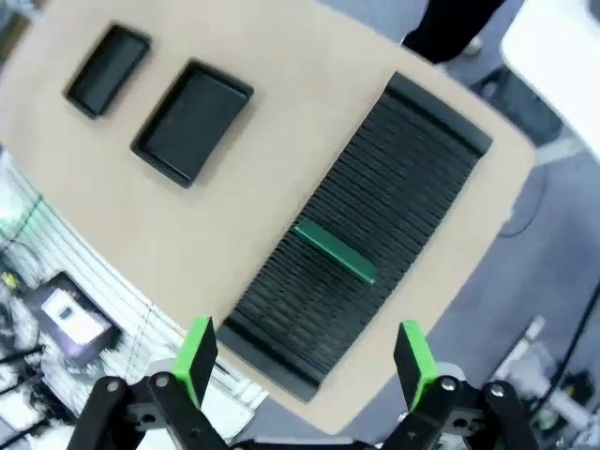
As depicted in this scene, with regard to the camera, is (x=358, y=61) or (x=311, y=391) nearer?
(x=311, y=391)

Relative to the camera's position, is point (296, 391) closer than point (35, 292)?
Yes

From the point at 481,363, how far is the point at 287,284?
4.365 ft

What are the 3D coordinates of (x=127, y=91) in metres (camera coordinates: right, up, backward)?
(-0.326, 0.270, -0.536)

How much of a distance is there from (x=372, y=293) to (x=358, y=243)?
3.02 inches

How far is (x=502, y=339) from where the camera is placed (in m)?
1.325

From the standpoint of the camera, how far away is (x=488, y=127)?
470 mm

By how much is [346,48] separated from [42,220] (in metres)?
0.836

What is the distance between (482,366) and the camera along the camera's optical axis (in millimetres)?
1334

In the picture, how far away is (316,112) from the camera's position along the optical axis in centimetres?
50.1

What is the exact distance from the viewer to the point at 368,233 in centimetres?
47.5

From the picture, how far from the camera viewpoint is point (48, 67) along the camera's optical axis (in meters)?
0.562

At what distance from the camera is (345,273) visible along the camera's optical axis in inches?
18.87

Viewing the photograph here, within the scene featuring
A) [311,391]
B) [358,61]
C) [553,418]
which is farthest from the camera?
[553,418]

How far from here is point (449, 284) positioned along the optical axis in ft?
1.580

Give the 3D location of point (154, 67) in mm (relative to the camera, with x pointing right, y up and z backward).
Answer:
(-270, 312, -530)

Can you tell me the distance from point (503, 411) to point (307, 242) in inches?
15.98

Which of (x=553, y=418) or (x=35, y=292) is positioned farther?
(x=553, y=418)

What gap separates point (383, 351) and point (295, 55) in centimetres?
49.9

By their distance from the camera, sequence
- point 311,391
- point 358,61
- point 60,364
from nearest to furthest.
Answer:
1. point 311,391
2. point 358,61
3. point 60,364

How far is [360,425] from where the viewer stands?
4.539 feet

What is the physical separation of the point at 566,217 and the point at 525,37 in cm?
124.7

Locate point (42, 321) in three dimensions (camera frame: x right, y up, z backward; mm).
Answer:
(-581, -197, -582)
